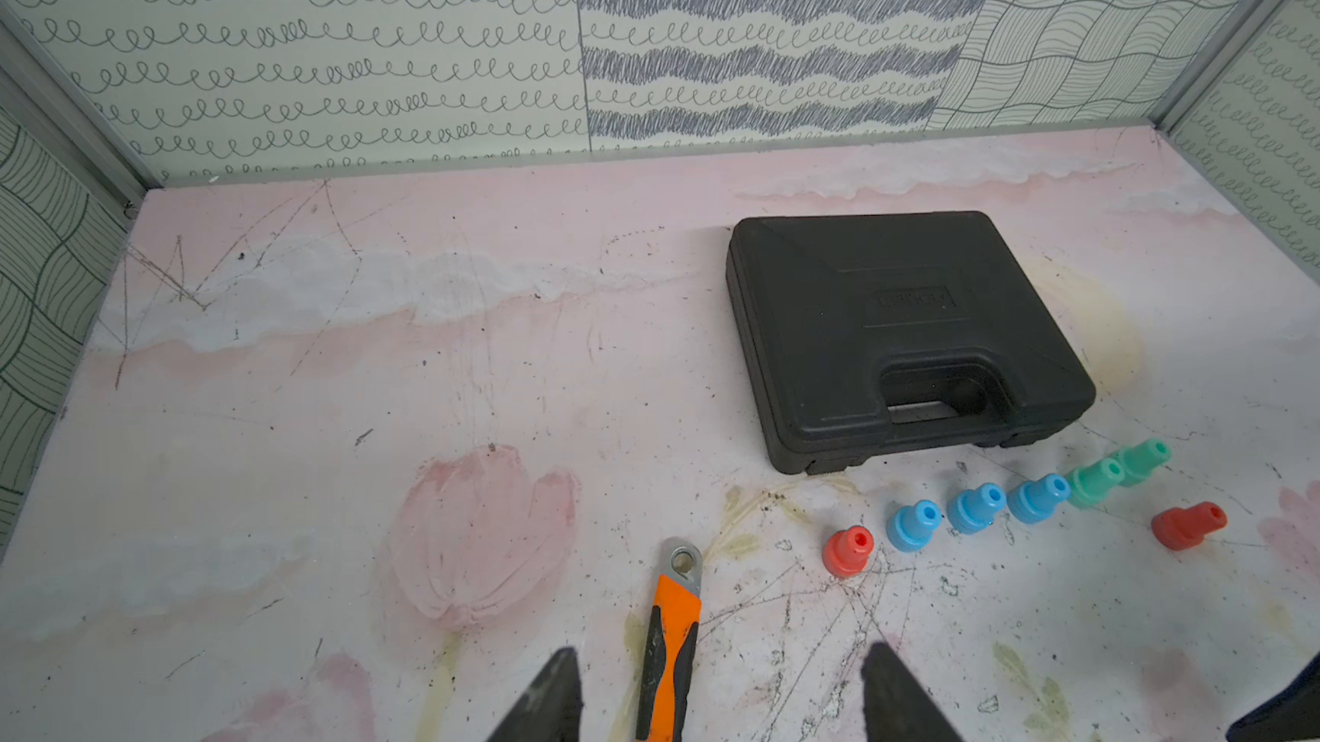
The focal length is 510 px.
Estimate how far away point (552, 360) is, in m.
0.388
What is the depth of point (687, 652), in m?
0.287
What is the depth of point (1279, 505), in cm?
40.4
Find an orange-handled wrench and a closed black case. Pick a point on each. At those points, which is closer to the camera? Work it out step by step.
Orange-handled wrench: pixel (665, 692), depth ≈ 27.5 cm
Closed black case: pixel (902, 326), depth ≈ 36.2 cm
Compare the depths: 27.5 < 36.2
Answer: orange-handled wrench
